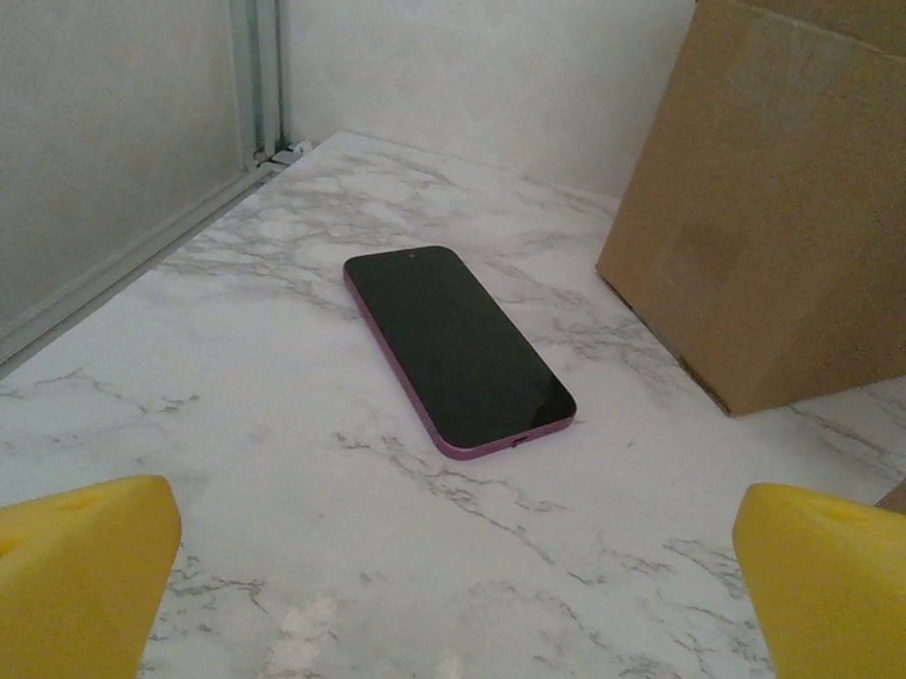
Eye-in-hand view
Measured against the claw, the dark phone lies right.
The gap from the gripper tips to the cardboard seen at <756, 246> is around 22 centimetres.
In the pointing direction, the distance still to close between the jaws and the dark phone is 14 centimetres.
